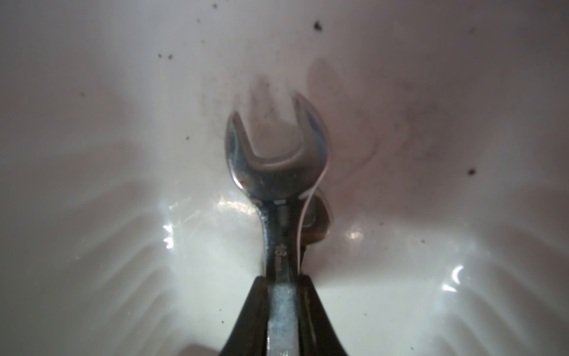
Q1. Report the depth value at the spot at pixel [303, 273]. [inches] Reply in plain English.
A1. The camera sees the spot at pixel [303, 273] at a depth of 3.8 inches.

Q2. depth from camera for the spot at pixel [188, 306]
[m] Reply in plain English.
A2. The z-distance from the camera to the spot at pixel [188, 306] is 0.115 meters.

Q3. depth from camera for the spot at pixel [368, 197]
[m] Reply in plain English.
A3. The depth of the spot at pixel [368, 197] is 0.079 meters.

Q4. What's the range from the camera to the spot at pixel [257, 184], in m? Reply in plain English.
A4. The spot at pixel [257, 184] sits 0.071 meters from the camera.

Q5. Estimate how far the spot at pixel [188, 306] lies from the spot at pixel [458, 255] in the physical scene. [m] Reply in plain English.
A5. The Euclidean distance from the spot at pixel [458, 255] to the spot at pixel [188, 306] measures 0.137 meters.

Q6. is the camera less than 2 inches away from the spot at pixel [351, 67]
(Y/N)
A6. N

